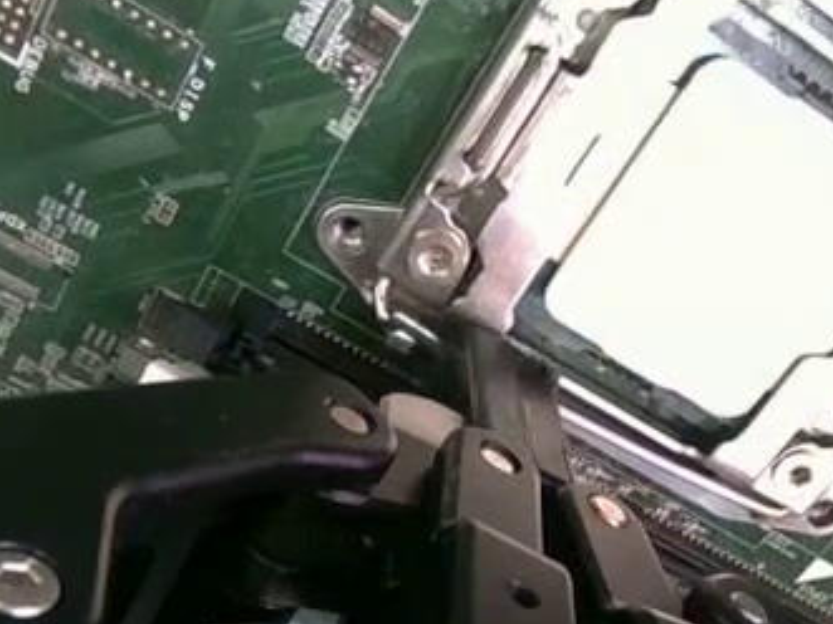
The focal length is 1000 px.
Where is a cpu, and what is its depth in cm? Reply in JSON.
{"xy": [761, 222], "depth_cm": 14.3}
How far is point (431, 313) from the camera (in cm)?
15.3
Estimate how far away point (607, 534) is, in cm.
12.0
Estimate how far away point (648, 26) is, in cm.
13.2
